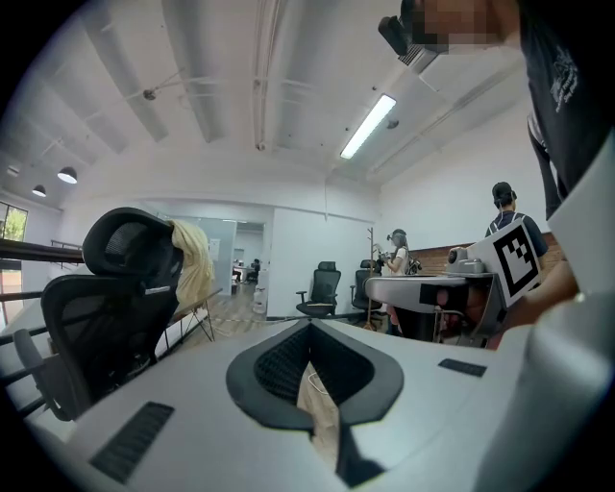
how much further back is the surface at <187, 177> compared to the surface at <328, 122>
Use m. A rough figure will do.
0.4
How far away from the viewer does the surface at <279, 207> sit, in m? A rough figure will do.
2.8
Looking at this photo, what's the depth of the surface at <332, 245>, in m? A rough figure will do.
3.0
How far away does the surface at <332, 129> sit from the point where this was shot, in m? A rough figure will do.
2.2
